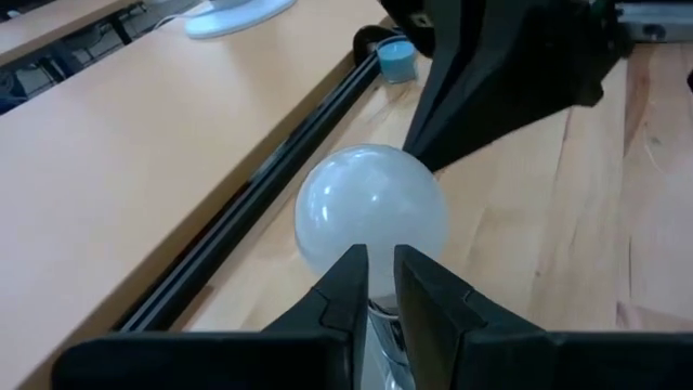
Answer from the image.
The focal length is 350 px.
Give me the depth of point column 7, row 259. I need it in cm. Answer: 38.2 cm.
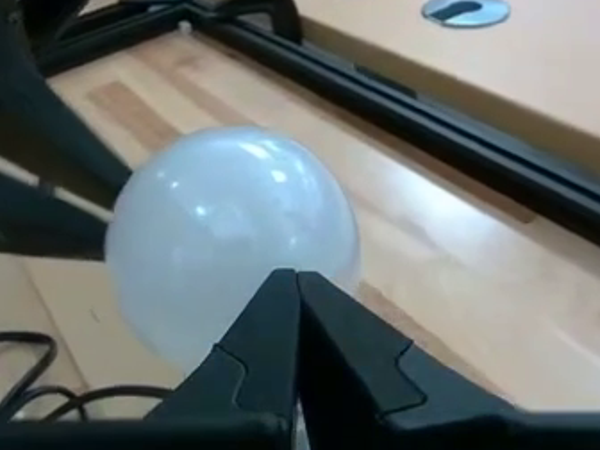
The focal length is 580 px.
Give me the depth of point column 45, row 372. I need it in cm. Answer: 26.9 cm.
